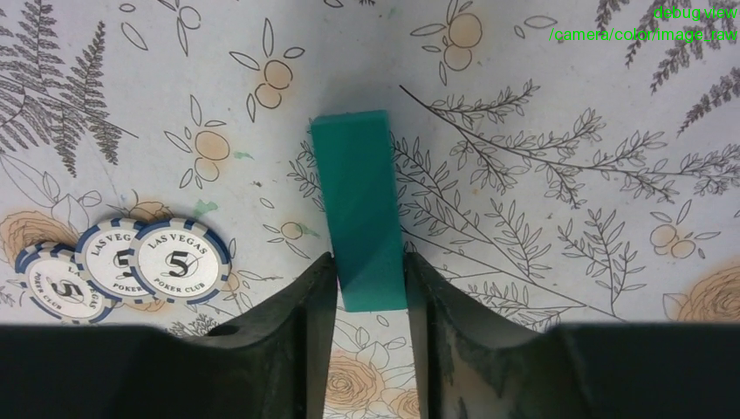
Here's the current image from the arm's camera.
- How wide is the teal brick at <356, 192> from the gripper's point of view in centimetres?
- 2.5 centimetres
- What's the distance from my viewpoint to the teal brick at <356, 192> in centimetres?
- 12.7 centimetres
